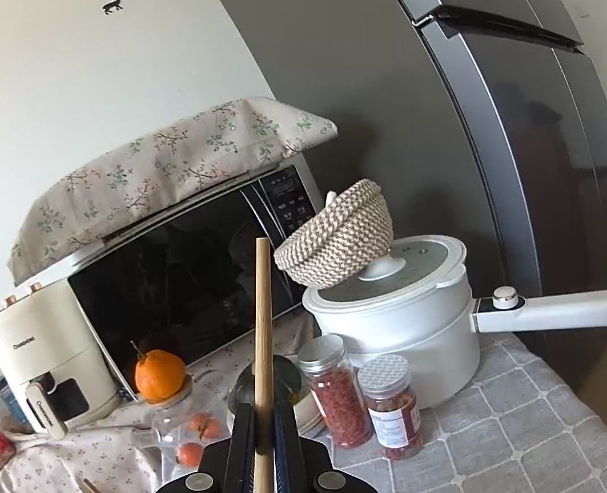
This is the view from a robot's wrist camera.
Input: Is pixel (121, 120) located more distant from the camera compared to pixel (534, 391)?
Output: Yes.
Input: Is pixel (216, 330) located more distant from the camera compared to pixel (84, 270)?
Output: Yes.
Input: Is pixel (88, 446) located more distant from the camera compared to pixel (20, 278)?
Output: Yes.
